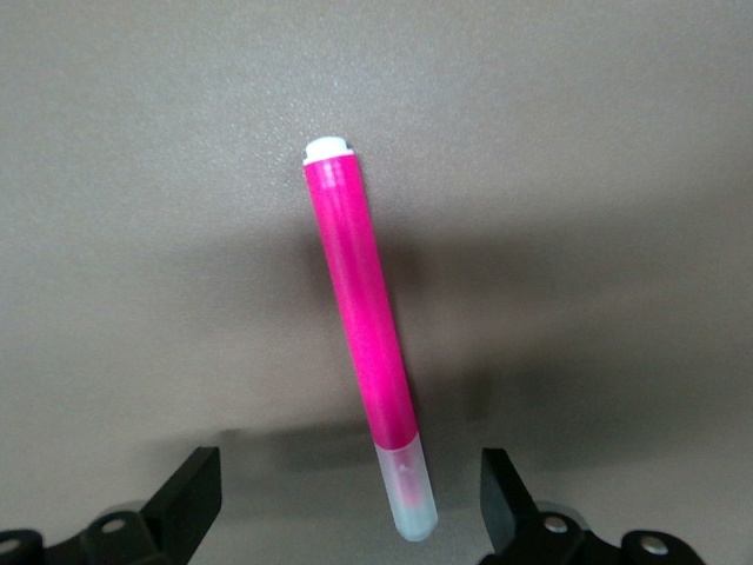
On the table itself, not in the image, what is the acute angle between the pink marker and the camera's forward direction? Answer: 13°
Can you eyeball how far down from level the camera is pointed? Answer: 77°
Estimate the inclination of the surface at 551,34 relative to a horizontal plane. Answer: 0°
